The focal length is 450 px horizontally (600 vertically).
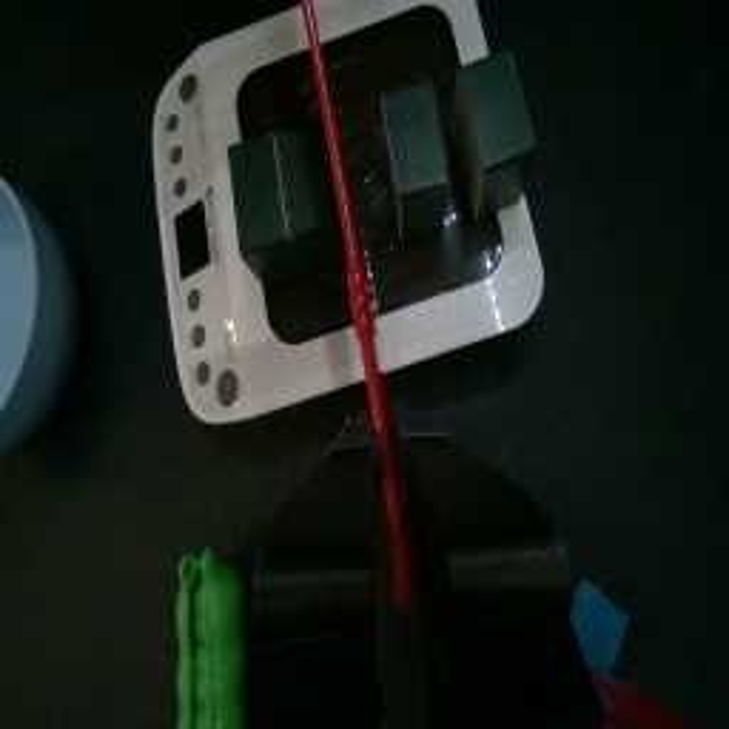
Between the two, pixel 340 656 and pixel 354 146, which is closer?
pixel 340 656

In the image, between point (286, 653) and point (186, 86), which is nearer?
point (286, 653)

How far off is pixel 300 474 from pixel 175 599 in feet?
0.23

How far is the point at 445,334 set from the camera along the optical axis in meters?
0.17

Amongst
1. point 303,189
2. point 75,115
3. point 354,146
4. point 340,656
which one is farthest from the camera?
point 75,115

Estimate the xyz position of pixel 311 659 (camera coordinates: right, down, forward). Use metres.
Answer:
(-0.009, 0.035, 0.071)

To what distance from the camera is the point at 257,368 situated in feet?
0.60

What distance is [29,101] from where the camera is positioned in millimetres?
250

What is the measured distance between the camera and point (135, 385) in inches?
8.46

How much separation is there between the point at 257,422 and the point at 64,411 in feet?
0.32

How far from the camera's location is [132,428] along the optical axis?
0.21m

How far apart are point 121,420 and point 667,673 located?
9.79 inches

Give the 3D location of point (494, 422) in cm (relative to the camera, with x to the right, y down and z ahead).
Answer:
(5.5, 2.0, 19.5)

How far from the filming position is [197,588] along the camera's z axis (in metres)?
0.18

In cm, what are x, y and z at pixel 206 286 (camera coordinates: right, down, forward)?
(-6.8, -2.4, 19.0)

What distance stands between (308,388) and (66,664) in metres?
0.14

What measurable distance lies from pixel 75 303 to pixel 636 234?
258 millimetres

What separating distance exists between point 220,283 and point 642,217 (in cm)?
19.0

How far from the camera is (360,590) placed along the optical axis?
0.07m

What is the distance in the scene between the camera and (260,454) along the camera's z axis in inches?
7.99

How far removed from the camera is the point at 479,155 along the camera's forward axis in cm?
15.2

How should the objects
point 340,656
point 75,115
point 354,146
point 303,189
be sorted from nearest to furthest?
point 340,656 < point 303,189 < point 354,146 < point 75,115
